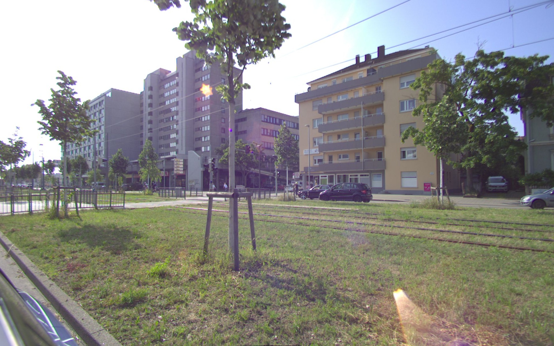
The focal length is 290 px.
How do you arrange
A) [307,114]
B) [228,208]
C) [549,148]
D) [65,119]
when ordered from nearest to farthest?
[65,119] → [228,208] → [549,148] → [307,114]

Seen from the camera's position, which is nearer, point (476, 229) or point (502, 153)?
point (476, 229)

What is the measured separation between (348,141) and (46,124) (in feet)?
115

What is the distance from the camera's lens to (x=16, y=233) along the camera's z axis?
7.24 meters

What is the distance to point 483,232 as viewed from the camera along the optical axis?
311 inches

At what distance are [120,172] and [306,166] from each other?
88.7ft

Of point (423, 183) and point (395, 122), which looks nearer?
point (423, 183)

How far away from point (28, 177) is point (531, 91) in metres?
103

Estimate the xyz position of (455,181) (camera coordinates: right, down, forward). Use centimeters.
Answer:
(2466, 123, 3894)

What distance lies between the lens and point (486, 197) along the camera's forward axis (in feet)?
89.2

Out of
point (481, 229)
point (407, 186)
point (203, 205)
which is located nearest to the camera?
point (481, 229)

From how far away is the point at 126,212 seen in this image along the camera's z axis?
46.2 ft

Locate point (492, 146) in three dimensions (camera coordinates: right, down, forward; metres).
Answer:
(21.66, -2.40, 28.38)

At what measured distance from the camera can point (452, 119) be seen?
48.1 ft

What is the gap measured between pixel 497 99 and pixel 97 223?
29.8 metres

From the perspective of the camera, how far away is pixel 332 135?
41.7m

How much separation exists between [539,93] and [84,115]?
32.9 m

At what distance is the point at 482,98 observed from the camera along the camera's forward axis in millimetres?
26669

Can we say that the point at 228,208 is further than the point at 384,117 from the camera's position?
No

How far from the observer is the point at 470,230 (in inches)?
321

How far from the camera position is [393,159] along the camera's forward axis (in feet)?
113

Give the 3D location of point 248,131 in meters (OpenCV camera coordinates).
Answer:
(-6.50, -10.68, 78.74)

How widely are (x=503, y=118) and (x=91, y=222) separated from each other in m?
29.3
